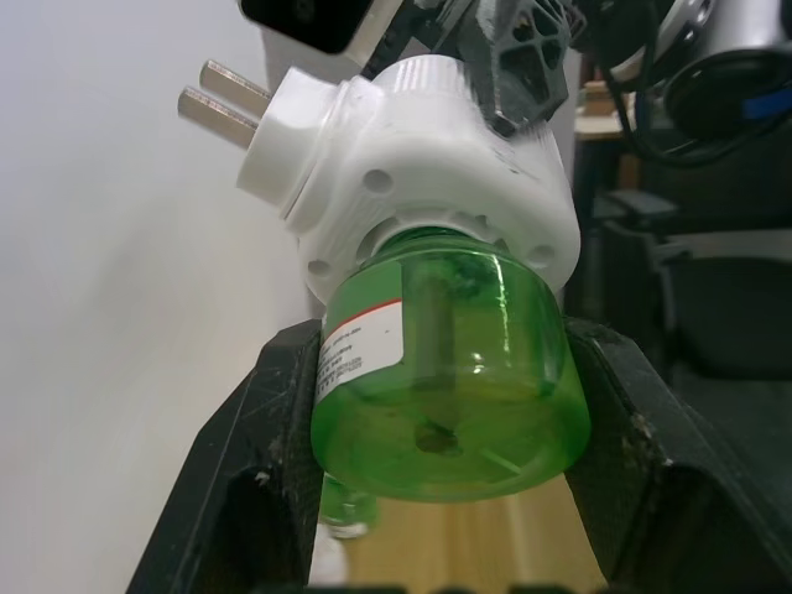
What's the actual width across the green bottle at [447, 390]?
To grasp the green bottle at [447, 390], the gripper must open about 3.8 cm.

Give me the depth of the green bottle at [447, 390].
As far as I can tell, the green bottle at [447, 390] is 6.2 cm from the camera.

